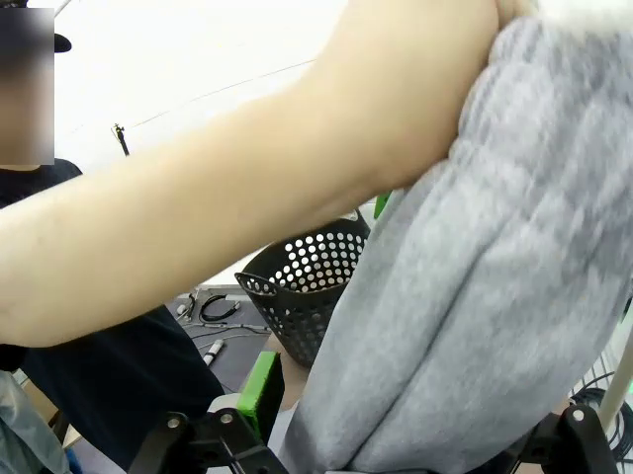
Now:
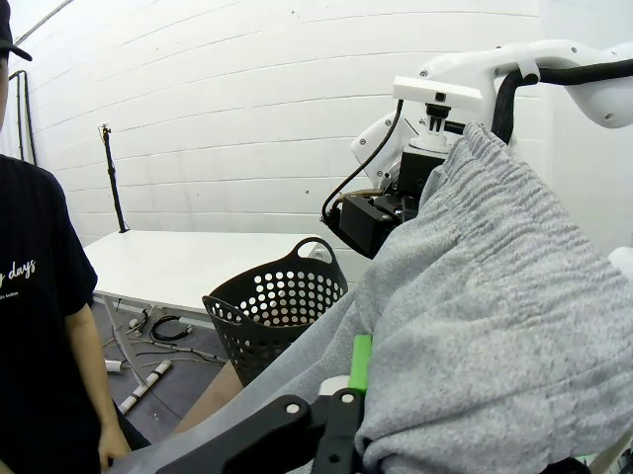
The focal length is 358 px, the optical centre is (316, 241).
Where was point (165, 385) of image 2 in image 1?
[220, 364]
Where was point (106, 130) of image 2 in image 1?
[119, 129]
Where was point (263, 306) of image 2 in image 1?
[298, 273]
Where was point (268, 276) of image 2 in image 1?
[298, 243]
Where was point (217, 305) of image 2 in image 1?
[251, 280]
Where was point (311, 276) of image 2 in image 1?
[340, 235]
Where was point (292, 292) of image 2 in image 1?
[324, 255]
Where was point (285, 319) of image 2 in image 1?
[322, 282]
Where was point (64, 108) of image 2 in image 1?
[74, 117]
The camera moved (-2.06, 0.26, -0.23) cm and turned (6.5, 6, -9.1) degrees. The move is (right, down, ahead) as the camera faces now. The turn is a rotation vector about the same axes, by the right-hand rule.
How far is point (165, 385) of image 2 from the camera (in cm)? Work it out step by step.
In image 1: (220, 364)
Lens distortion: too large to triangulate
Estimated depth ≈ 182.0 cm
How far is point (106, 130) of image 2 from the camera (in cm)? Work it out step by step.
In image 1: (119, 129)
Lens distortion: too large to triangulate
Estimated depth ≈ 152.0 cm
